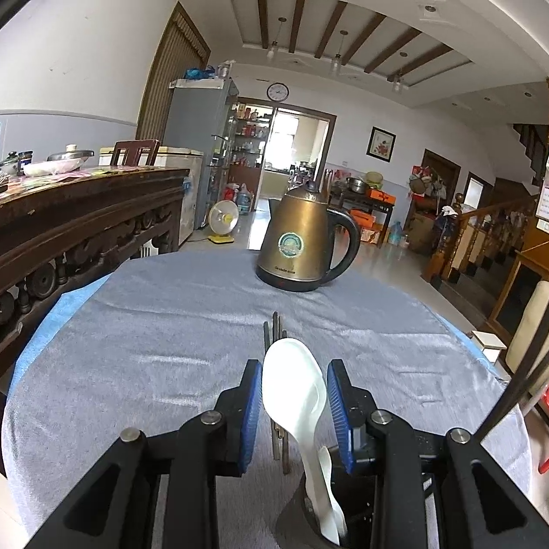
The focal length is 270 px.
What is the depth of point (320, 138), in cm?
424.3
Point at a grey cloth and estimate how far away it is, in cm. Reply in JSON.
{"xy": [153, 348], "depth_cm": 32.7}
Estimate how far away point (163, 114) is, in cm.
215.0
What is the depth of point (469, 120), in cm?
334.7
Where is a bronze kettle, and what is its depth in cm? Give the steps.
Pixel: (304, 244)
Endpoints: (298, 292), (322, 197)
Size in pixels = √((322 - 298)² + (292 - 197)²) = 98 px
Physical size ≈ 21.1 cm
Distance = focal length · physical size / size in pixels = 270 · 21.1 / 98 = 58.1 cm
